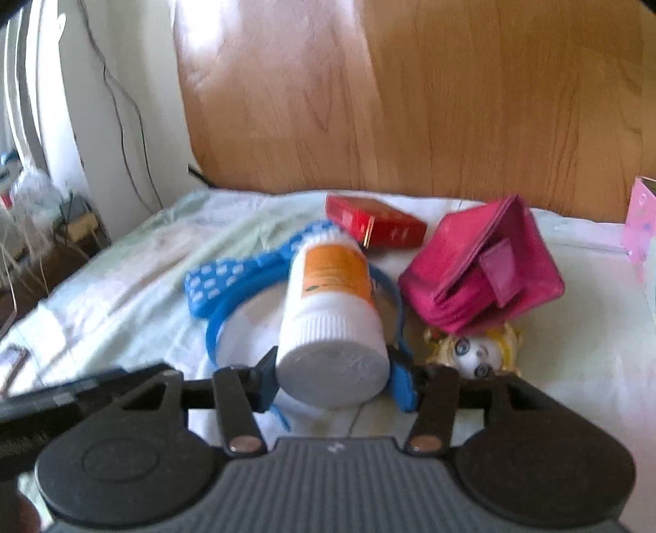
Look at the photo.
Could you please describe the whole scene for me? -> A black gripper reaches over a light patterned sheet where several small items are gathered, with a white bottle between its fingers. A smooth wooden board stands behind them. On the left, cables hang against a pale wall above some clutter.
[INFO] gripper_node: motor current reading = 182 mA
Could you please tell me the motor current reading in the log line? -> It is 182 mA.
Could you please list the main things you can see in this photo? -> I can see a white bottle, a blue headband with a polka-dot bow, a red box, a pink pouch, a small doll-faced item, part of a pink object at the right edge, a black gripper, a light patterned sheet, a wooden board and some cables.
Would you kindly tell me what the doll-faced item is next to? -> The pink pouch, just below it.
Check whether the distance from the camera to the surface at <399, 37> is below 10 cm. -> no
